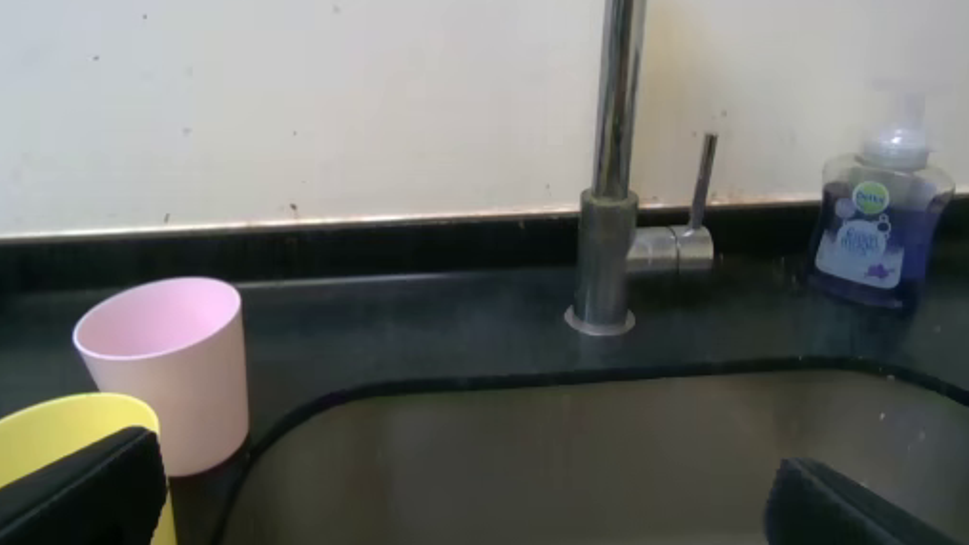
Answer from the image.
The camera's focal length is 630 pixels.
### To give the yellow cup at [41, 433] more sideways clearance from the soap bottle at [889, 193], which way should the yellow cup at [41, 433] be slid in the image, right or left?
left

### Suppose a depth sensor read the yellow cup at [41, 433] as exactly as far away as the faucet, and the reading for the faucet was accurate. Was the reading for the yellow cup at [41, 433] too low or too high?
too high

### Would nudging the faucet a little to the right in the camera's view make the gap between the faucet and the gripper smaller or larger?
larger

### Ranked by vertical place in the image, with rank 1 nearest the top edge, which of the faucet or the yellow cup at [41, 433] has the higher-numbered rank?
the yellow cup

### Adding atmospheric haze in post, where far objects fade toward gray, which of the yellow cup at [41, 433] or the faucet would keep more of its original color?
the yellow cup

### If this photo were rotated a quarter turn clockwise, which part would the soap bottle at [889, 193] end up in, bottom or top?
bottom

